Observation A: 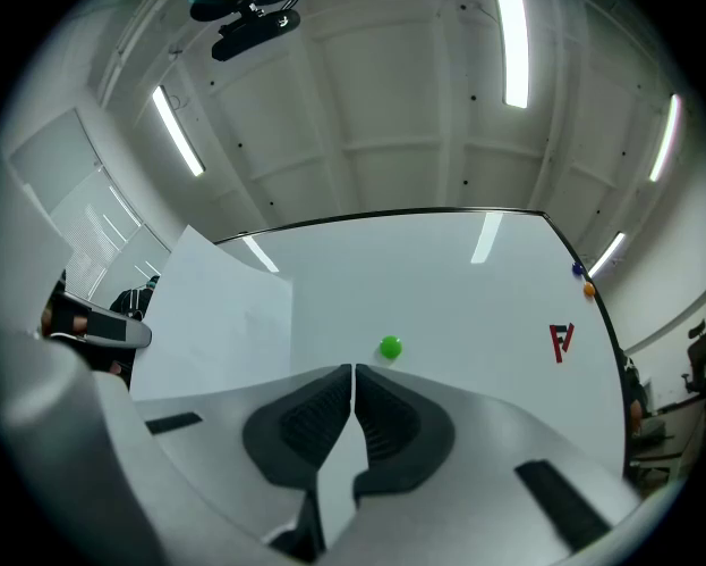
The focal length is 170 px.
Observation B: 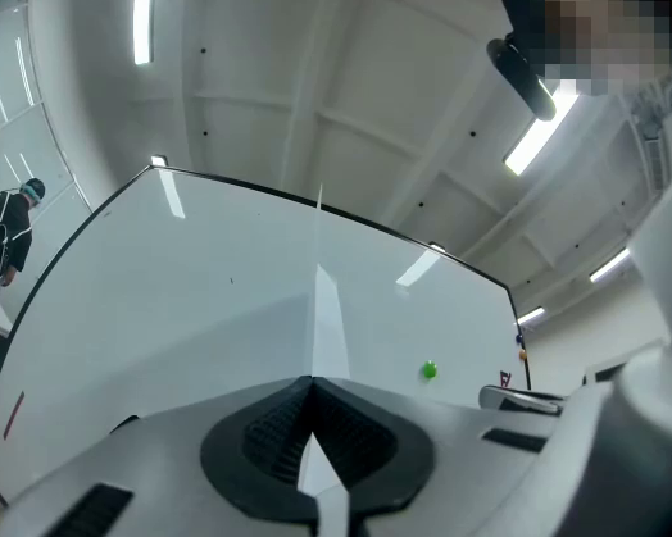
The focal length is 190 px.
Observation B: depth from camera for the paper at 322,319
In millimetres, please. 304 mm
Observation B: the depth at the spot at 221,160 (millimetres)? 2440 mm
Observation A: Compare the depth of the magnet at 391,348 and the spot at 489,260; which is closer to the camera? the magnet at 391,348
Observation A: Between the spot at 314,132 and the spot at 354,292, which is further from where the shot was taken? the spot at 314,132
